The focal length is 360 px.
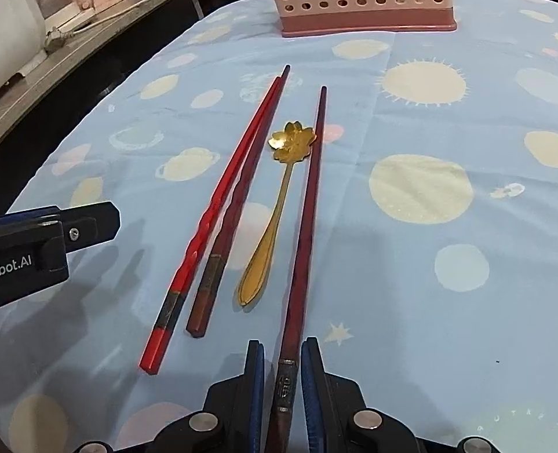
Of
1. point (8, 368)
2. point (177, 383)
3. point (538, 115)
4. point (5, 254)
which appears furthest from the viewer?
point (538, 115)

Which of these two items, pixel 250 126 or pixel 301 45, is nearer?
pixel 250 126

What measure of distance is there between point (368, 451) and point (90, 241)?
14.0 centimetres

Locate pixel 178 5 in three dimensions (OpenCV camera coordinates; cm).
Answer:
(-20.5, -46.7, 62.7)

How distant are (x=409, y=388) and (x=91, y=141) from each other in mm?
335

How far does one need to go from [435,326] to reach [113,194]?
0.22m

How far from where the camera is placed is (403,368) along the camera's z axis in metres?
0.12

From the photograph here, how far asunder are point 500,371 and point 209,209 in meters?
0.16

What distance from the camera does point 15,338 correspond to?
178 millimetres

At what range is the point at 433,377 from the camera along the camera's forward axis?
0.11 metres

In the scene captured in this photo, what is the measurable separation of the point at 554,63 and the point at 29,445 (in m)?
0.47

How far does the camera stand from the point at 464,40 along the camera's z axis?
267mm

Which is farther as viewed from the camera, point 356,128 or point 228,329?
point 356,128

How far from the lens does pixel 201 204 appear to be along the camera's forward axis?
0.20 m

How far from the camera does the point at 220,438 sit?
0.07m

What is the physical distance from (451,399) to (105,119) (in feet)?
1.25

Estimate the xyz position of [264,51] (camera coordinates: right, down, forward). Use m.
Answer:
(-0.014, -0.177, 0.331)

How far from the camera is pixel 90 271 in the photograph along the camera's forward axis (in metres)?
0.20

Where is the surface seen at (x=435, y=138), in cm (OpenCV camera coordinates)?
(9.1, -5.3, 19.2)

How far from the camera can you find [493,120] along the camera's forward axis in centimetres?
19.1

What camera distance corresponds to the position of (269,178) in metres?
0.20

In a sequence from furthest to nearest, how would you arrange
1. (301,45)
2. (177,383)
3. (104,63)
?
(104,63) > (301,45) > (177,383)

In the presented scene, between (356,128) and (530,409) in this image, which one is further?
(356,128)
